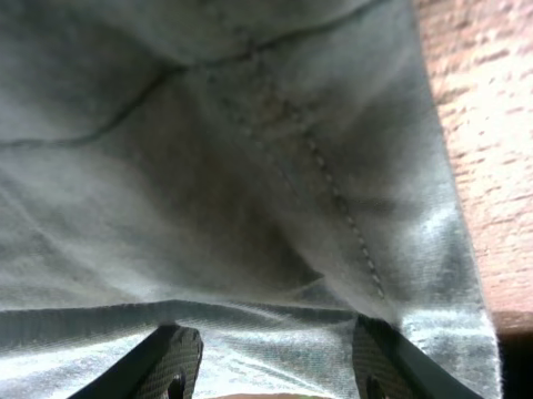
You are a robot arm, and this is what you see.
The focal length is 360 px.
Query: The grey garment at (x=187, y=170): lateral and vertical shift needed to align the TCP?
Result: Left: 0.014 metres, up: 0.051 metres
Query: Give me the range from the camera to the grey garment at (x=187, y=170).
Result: 0.059 metres
